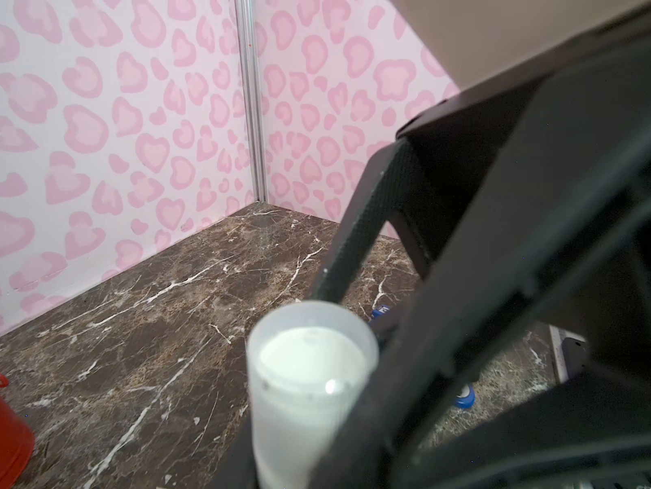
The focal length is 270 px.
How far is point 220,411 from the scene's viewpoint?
1.015ft

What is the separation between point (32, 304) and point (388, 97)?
0.766 m

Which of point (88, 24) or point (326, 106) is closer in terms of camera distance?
point (88, 24)

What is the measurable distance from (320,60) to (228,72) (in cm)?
23.2

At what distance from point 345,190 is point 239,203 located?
0.316 metres

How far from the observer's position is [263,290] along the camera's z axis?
486 mm

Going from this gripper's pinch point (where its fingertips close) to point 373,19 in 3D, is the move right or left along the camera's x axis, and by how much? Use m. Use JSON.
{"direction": "right", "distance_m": 0.103}

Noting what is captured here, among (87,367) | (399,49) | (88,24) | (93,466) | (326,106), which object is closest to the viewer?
(93,466)

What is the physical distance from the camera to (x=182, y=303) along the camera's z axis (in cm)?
45.1

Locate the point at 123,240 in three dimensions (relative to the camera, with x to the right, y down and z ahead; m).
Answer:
(-0.417, -0.008, 0.538)

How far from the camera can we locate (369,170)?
0.315 feet

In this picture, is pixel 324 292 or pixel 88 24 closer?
pixel 324 292

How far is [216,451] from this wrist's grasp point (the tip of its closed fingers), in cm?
3.6

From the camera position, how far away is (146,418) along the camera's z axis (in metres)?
0.297

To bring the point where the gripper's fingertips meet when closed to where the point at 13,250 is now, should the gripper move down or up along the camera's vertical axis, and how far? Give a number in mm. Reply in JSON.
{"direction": "up", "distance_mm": 42}

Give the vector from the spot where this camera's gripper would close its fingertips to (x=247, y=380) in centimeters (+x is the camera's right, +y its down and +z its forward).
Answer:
(-9.3, 11.1, 24.9)

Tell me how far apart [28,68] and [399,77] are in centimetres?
63.3

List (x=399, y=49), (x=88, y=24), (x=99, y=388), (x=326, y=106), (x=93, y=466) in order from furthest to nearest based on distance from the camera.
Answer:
1. (x=326, y=106)
2. (x=399, y=49)
3. (x=88, y=24)
4. (x=99, y=388)
5. (x=93, y=466)

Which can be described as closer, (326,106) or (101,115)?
(101,115)

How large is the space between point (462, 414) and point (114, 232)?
0.643 metres

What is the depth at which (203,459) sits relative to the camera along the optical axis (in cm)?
26.9

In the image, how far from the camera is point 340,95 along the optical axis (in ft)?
2.142

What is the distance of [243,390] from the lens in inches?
13.07

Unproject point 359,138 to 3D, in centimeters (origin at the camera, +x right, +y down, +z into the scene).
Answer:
(8.0, -24.0, 67.3)

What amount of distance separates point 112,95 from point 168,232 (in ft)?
0.897

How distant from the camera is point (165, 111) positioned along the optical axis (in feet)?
1.828

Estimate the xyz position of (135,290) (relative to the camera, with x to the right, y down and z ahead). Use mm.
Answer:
(-343, 78, 472)
